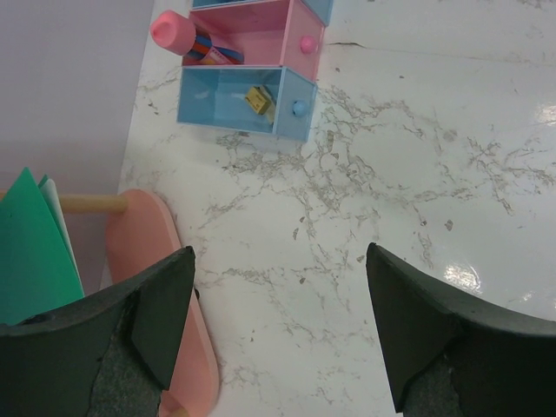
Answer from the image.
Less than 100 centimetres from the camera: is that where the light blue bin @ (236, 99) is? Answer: Yes.
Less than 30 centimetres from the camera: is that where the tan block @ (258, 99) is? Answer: No.
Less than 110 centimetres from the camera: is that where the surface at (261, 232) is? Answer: Yes.
